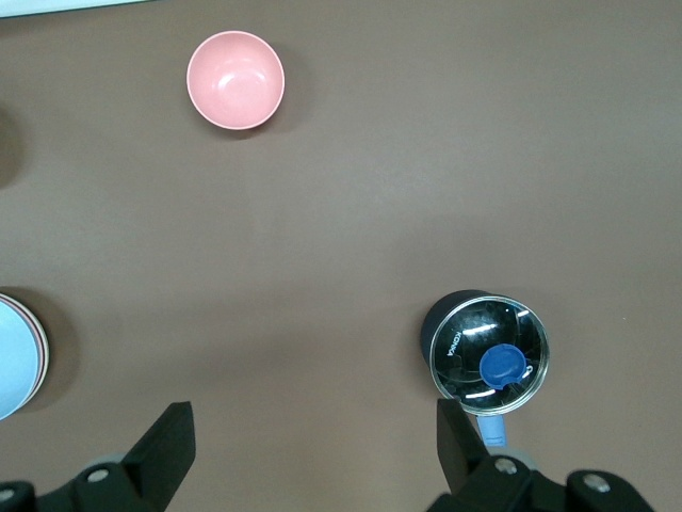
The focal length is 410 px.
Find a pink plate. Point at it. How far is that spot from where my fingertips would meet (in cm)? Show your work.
Where the fingertips would meet: at (316, 407), depth: about 16.4 cm
Pink plate: at (236, 72), depth: about 59.5 cm
Ahead = object depth - fingertip depth = 59.5 - 16.4 = 43.1 cm
Right of the fingertips: about -14.5 cm
Down from the fingertips: about -32.9 cm
Distance = sqrt(ahead^2 + right^2 + down^2) = sqrt(43.1^2 + (-14.5)^2 + (-32.9)^2) = 56.1 cm
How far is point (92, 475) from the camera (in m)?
0.103
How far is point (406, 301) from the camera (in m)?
0.653
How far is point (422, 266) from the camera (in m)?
0.649
